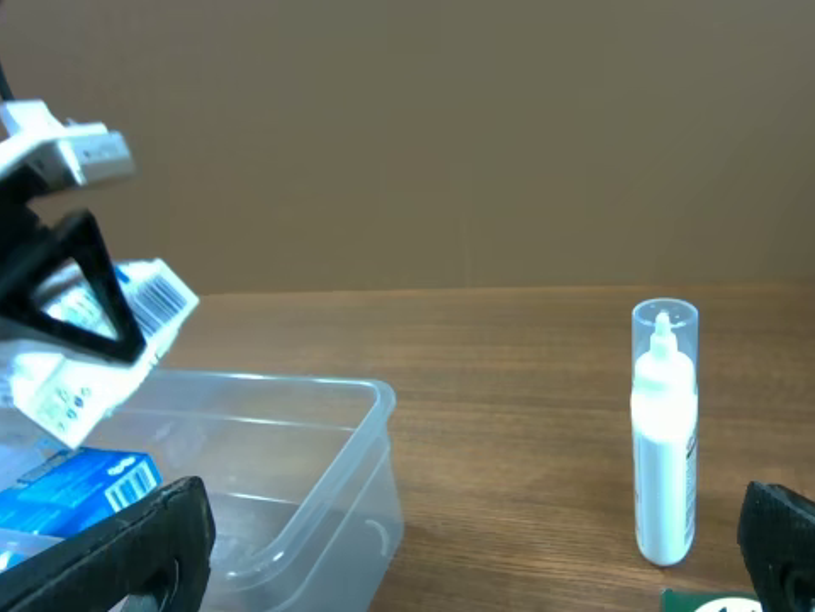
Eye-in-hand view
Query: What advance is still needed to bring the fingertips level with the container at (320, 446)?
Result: around 201 millimeters
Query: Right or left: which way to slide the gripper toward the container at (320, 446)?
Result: left
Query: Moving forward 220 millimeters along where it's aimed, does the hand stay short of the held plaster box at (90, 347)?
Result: no
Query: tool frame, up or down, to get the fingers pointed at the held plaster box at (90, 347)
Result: down
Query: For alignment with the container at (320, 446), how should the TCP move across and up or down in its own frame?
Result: left: 107 millimeters; down: 150 millimeters
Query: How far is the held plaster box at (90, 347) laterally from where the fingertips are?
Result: left: 195 millimeters
